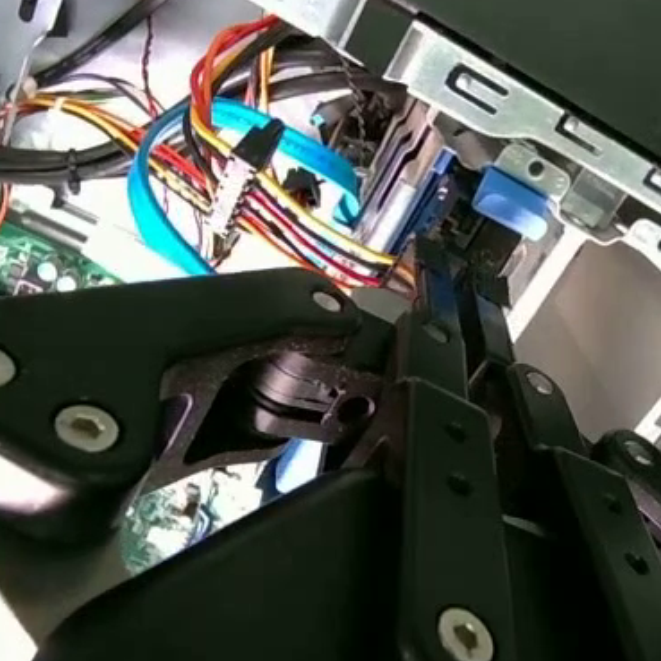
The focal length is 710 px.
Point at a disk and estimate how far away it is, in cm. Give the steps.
Pixel: (509, 205)
Edge pixels: (478, 185), (547, 223)
Apparent span = sqrt((547 - 478)^2 + (223 - 185)^2) = 79 px
Physical span: about 1.7 cm
Distance = focal length * physical span / apparent span = 710 * 1.7 / 79 = 15.3 cm
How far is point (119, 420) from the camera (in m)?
0.072
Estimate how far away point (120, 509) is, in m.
0.071
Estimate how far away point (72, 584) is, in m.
0.067
